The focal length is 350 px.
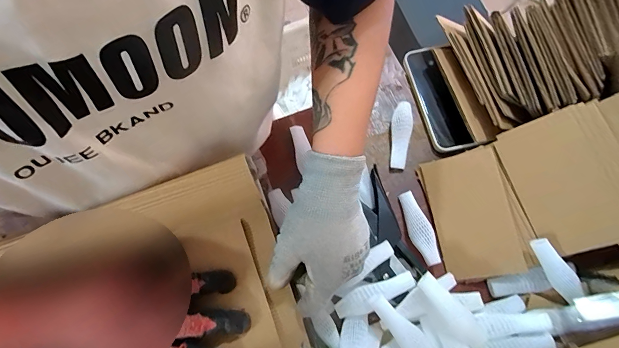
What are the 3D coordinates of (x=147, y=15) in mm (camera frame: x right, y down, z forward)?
(-73, -71, 155)

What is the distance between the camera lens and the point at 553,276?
362mm

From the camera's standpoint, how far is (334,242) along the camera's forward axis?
0.286m

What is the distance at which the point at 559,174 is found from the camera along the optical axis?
0.377 metres

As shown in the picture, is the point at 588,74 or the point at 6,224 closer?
the point at 588,74

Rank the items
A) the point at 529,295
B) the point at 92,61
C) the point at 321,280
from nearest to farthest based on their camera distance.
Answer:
the point at 92,61 → the point at 321,280 → the point at 529,295

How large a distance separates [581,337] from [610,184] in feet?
0.510

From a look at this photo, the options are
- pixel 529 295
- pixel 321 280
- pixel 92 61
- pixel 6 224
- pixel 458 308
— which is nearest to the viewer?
pixel 92 61

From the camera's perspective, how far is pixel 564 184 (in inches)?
14.72

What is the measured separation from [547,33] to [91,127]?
19.21 inches

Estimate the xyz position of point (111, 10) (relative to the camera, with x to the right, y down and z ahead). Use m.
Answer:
(-0.082, -0.068, 0.144)

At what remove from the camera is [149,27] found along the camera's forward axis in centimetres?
16.1

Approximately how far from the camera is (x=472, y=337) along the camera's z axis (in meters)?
0.334

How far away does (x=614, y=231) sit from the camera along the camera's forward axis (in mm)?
343

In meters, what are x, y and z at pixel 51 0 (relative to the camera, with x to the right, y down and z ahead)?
(-0.096, -0.065, 0.129)

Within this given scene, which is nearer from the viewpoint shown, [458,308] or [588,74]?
[458,308]

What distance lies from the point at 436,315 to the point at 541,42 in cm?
34.5

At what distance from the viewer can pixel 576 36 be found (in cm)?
41.2

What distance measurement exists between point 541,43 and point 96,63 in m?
0.469

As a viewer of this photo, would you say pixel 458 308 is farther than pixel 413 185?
No

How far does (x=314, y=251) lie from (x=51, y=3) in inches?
8.77

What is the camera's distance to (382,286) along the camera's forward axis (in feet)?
1.199

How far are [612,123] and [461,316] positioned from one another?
26.0 centimetres
